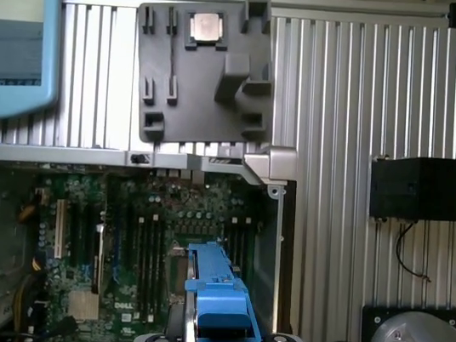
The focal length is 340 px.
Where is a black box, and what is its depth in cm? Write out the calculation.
Position in the image: (411, 189)
Edges: (415, 158), (415, 219)
Size in pixels = 219 - 158 = 61 px
True size ≈ 8.1 cm
Depth = focal length * true size / size in pixels = 340 * 8.1 / 61 = 45.1 cm
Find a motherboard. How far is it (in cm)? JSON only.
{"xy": [117, 231], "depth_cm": 49.9}
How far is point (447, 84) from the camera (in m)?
0.538
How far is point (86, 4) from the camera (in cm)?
52.6
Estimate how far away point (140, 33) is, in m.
0.519
